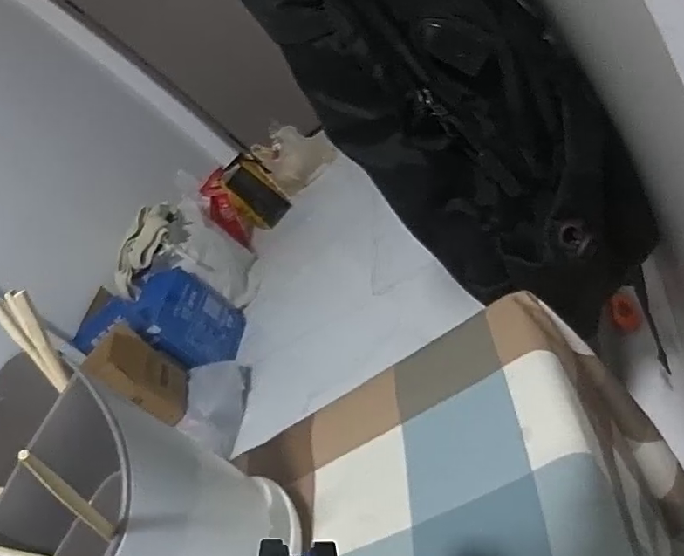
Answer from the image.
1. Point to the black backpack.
(441, 57)
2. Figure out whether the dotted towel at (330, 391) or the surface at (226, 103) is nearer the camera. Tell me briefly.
I can't see the dotted towel here.
